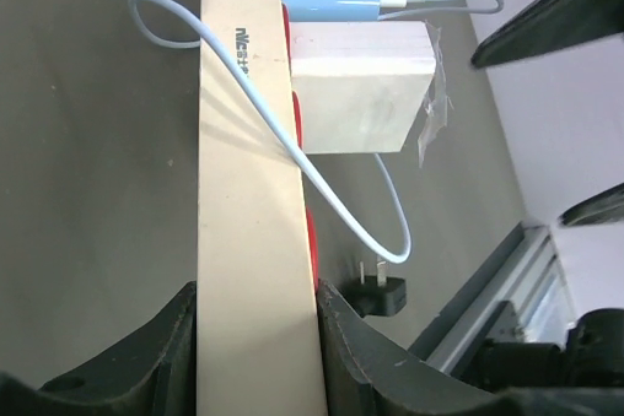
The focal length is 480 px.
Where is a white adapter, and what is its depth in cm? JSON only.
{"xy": [362, 75], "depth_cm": 18.0}
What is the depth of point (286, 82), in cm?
14.7
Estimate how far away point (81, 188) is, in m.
0.22
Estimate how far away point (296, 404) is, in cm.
10.1
